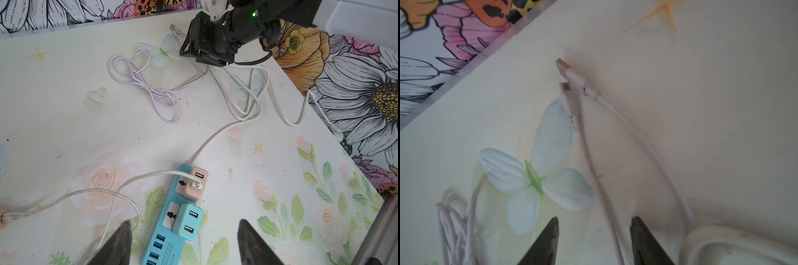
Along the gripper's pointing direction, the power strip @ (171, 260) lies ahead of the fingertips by 80 mm.
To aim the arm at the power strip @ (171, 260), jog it 22 mm left and 174 mm down.
